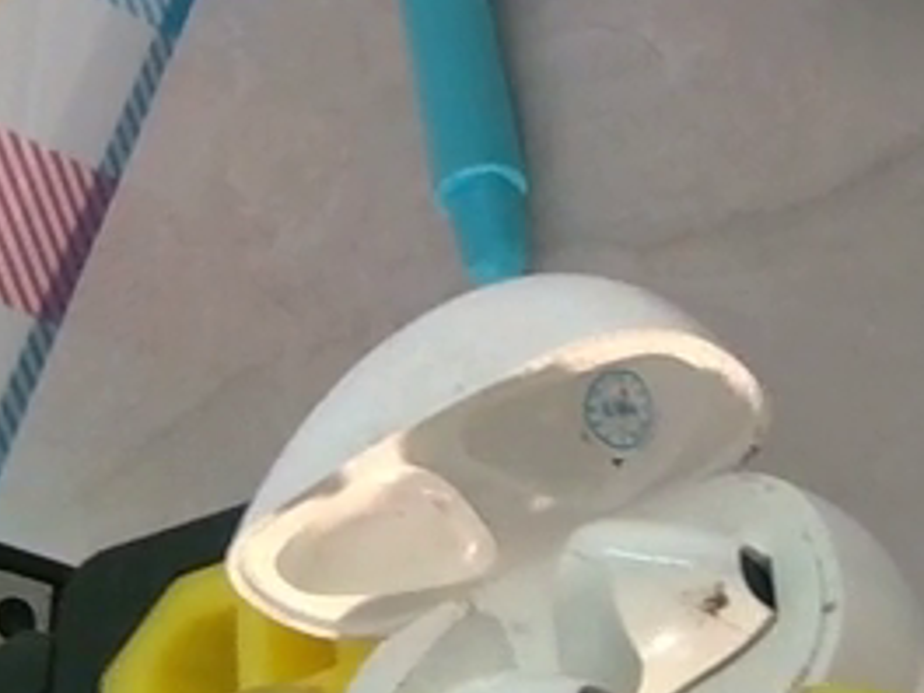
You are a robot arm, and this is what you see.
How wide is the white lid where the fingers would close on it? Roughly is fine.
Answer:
21 mm
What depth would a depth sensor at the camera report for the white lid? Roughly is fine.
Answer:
102 mm
